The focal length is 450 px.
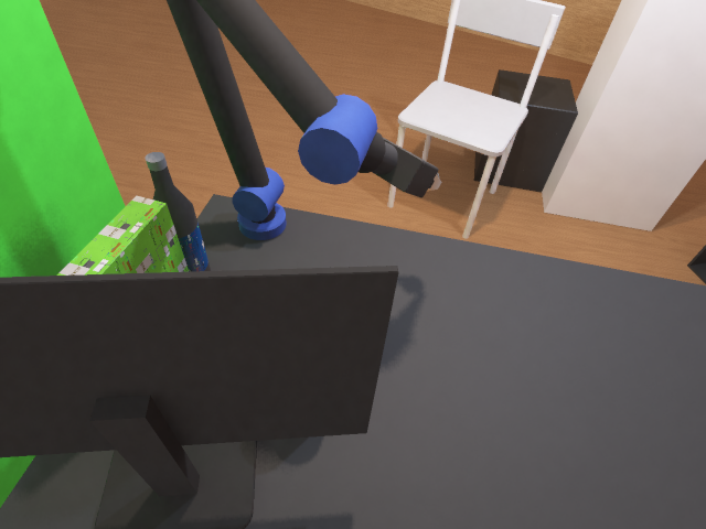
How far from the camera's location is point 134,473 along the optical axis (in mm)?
682

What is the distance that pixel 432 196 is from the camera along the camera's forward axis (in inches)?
86.56

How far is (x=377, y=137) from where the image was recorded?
640 mm

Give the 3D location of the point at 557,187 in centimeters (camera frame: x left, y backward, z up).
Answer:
(-93.2, -204.8, 34.9)

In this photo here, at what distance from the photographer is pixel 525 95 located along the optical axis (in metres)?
1.861

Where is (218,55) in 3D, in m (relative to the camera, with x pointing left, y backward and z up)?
(0.232, -0.779, 0.362)

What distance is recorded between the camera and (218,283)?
1.186 ft

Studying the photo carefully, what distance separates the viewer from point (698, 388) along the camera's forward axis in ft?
2.769

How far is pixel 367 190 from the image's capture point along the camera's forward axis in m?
2.206

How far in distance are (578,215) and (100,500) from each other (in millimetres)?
2139

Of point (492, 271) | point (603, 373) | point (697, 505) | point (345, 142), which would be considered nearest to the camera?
point (345, 142)

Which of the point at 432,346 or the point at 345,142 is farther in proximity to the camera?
the point at 432,346

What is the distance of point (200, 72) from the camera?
790mm

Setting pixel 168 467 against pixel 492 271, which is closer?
pixel 168 467

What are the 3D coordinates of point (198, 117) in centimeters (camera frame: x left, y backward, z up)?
(88.4, -256.4, 84.0)

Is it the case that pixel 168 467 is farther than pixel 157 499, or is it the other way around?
pixel 157 499

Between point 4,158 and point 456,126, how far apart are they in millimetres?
1448

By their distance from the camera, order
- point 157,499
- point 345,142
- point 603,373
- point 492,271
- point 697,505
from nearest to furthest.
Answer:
point 345,142 → point 157,499 → point 697,505 → point 603,373 → point 492,271

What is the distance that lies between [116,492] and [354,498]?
13.90 inches

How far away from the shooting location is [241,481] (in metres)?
0.683

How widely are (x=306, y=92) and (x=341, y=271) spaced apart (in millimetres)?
326

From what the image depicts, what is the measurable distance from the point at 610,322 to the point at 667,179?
134.5 centimetres

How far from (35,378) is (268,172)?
64.9 centimetres
